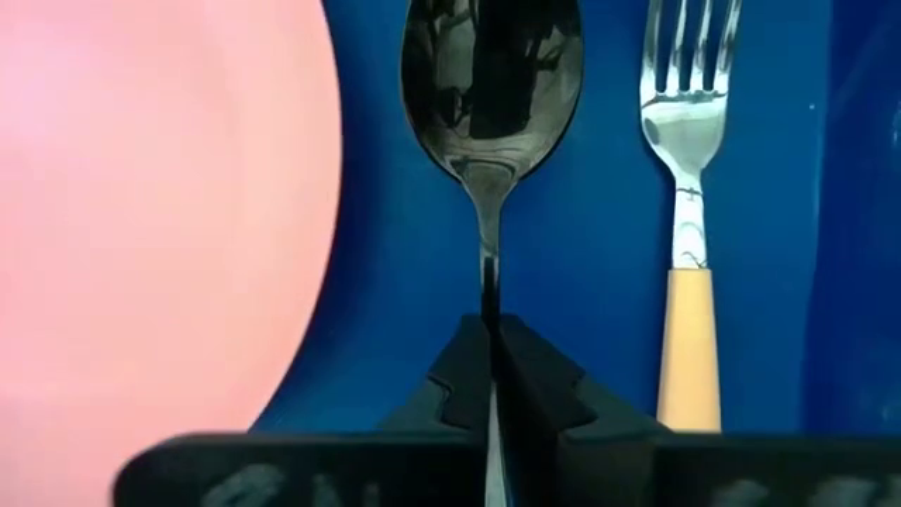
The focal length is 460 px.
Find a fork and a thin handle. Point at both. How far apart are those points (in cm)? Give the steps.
Fork: pixel (683, 111), depth: about 13.4 cm
Thin handle: pixel (690, 368), depth: about 13.3 cm
Offset in the image plane: about 7.6 cm
Depth offset = 13.4 - 13.3 = 0.1 cm
Total distance = sqrt(offset in the image plane^2 + depth offset^2) = sqrt(7.6^2 + 0.1^2) = 7.6 cm
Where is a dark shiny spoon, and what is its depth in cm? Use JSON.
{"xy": [493, 64], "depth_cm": 10.2}
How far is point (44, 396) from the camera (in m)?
0.16
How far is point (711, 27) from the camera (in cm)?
13.5
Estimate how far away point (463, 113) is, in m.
0.10
